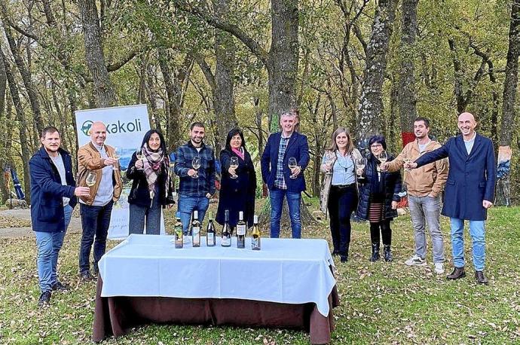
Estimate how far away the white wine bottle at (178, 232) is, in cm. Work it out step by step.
Edge pixels: (178, 211), (178, 248)
Actual size ≈ 32.9 cm
Size in pixels = 248 - 211 = 37 px
Focal length ≈ 480 px
Depth = focal length · actual size / size in pixels = 480 · 32.9 / 37 = 426.8 cm
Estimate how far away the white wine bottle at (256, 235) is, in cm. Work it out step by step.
Edge pixels: (256, 215), (256, 250)
Actual size ≈ 30.8 cm
Size in pixels = 250 - 215 = 35 px
Depth = focal length · actual size / size in pixels = 480 · 30.8 / 35 = 422.4 cm
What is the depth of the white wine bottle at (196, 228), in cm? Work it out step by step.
Edge pixels: (196, 210), (195, 247)
Actual size ≈ 33.0 cm
Size in pixels = √((196 - 195)² + (247 - 210)²) = 37 px
Depth = focal length · actual size / size in pixels = 480 · 33.0 / 37 = 428.1 cm
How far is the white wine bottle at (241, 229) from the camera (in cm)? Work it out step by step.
Edge pixels: (241, 211), (241, 248)
Actual size ≈ 33.0 cm
Size in pixels = 248 - 211 = 37 px
Depth = focal length · actual size / size in pixels = 480 · 33.0 / 37 = 428.1 cm
